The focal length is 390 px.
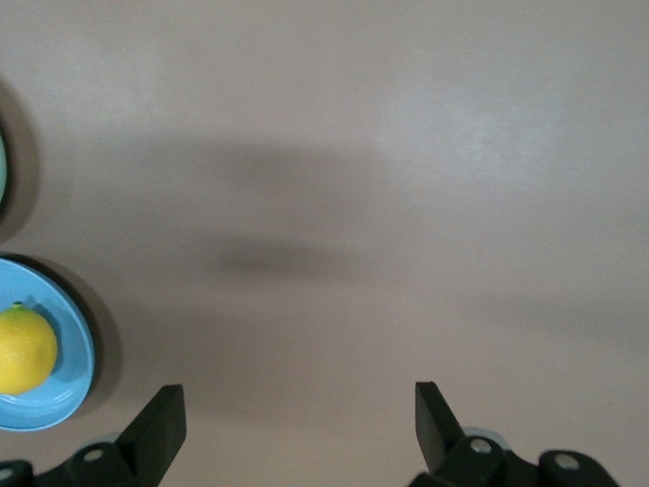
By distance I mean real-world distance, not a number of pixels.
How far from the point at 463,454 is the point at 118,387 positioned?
1.424ft

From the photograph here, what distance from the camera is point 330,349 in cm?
39.2

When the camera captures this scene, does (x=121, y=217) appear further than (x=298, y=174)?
Yes

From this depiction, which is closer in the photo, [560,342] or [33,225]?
[560,342]

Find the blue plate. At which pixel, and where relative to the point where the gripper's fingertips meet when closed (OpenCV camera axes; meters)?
(70, 346), offset (-0.258, 0.046, 0.243)

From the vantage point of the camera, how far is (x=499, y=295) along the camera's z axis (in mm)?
362

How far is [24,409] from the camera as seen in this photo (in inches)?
16.85

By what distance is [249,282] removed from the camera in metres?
0.385

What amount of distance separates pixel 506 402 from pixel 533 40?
0.329m

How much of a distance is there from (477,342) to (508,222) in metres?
0.118

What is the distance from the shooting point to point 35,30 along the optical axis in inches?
13.77

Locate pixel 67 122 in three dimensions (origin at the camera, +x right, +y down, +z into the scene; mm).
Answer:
(-245, -116, 366)

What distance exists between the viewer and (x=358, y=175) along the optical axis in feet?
1.150

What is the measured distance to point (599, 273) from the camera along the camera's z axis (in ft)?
1.143

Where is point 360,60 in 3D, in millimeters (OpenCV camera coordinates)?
(28, -155, 328)

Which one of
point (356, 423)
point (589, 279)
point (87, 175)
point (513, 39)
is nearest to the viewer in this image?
point (513, 39)

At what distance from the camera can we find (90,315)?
412 millimetres

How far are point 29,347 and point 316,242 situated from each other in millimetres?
292

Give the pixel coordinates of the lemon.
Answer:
(23, 350)
